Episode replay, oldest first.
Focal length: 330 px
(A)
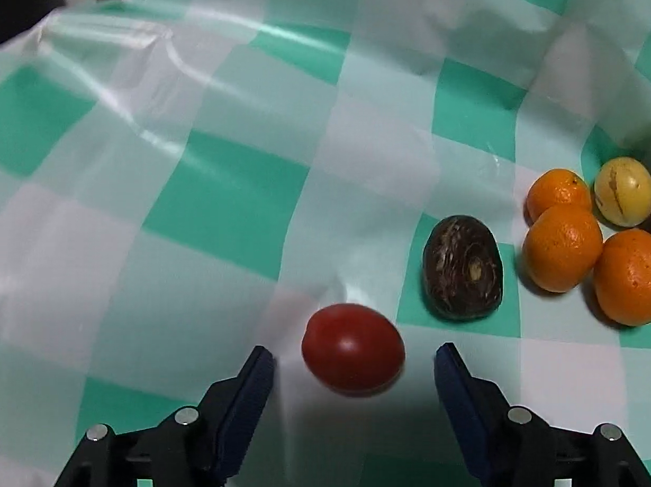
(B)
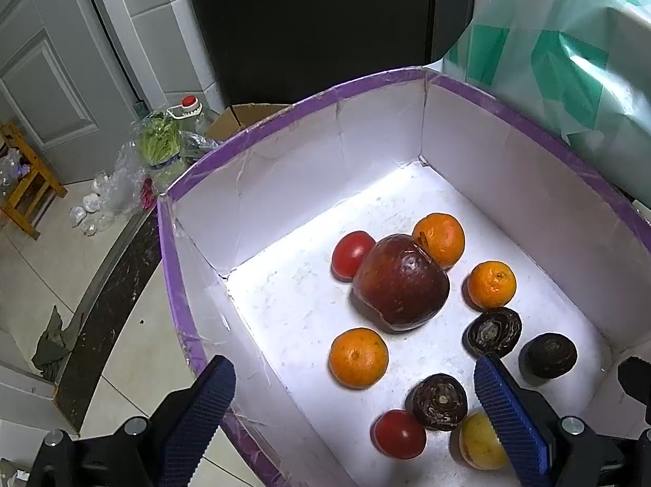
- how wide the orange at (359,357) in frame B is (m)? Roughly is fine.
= 0.04
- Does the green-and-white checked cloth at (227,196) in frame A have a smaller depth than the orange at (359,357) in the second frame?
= Yes
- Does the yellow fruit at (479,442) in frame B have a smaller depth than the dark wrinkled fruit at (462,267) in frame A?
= No
